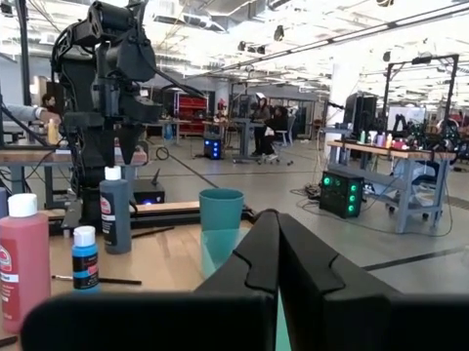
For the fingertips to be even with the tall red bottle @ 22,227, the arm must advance 21.5 centimeters.
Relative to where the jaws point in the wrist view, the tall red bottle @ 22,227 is 12.7 centimeters down.
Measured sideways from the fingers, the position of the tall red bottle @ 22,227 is 26.6 centimeters left.
